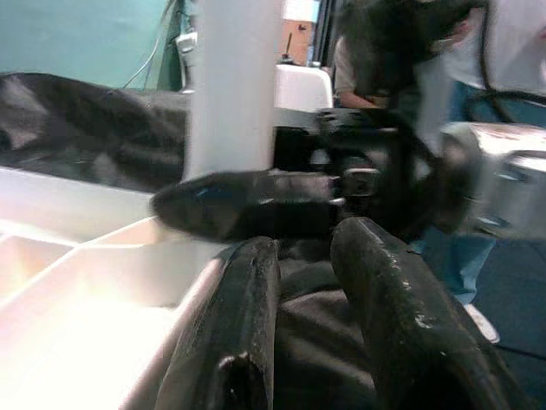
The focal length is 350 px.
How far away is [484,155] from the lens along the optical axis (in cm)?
14.8

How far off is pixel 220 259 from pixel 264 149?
0.061 metres

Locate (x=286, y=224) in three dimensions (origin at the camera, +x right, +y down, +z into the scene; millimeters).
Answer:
(5, 7, 124)

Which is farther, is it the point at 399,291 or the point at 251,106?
the point at 251,106

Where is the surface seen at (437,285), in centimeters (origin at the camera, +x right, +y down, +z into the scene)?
(3.1, 1.5, 6.5)

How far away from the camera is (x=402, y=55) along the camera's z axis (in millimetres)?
145

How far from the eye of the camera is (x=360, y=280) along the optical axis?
79mm

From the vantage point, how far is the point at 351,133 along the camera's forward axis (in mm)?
150

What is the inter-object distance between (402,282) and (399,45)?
0.380 feet

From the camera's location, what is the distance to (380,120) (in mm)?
155

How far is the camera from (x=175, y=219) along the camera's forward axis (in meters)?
0.132

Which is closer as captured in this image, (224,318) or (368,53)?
(224,318)

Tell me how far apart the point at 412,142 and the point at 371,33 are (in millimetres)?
50

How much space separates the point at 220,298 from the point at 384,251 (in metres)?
0.035

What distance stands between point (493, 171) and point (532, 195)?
0.070 ft

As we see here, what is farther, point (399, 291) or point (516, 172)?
point (516, 172)

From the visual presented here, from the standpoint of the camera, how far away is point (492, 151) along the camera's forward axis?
0.148 meters

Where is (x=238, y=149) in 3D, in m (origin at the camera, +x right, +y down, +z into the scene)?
(-0.012, -0.020, 0.130)

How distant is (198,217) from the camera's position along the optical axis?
0.127m

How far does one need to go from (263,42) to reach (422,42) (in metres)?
0.066

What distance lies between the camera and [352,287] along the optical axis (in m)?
0.085
